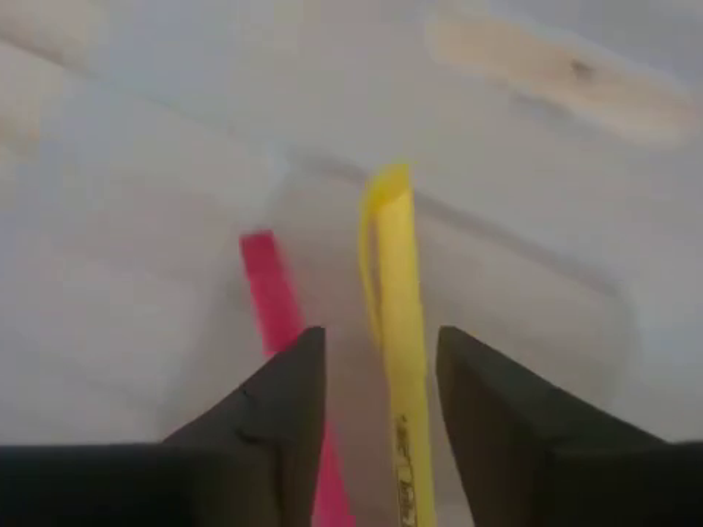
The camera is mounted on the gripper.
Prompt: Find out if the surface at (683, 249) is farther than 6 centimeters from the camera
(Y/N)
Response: Y

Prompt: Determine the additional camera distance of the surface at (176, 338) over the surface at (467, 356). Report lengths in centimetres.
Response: 6.1 centimeters

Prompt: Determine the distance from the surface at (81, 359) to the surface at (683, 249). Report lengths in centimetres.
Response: 19.6 centimeters

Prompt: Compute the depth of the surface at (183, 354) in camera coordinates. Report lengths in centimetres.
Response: 14.9 centimeters

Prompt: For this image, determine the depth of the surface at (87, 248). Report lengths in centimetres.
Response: 15.8 centimeters

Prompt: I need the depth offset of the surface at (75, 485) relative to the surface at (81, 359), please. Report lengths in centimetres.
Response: -11.5 centimeters

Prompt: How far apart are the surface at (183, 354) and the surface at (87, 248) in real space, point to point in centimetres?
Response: 5.1 centimeters

